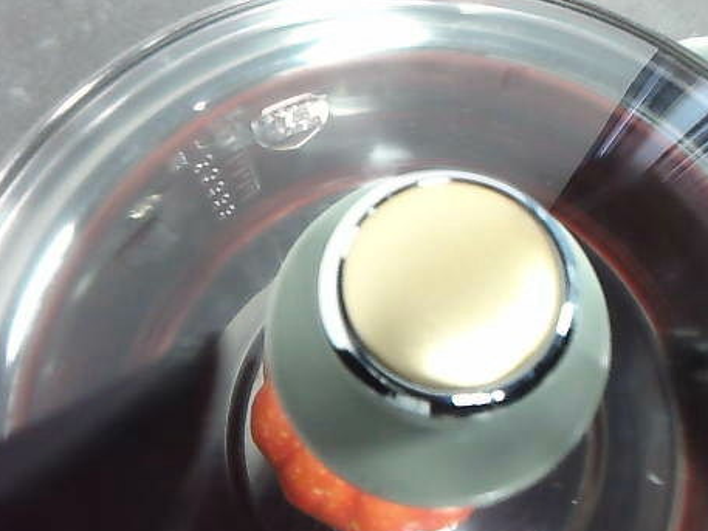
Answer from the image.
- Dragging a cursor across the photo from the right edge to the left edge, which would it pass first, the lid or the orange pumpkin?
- The orange pumpkin
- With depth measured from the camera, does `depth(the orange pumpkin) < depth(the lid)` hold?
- Yes
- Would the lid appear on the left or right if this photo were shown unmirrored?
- Left
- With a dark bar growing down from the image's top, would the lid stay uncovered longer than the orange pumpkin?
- No
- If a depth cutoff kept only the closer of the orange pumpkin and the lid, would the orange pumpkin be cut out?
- No
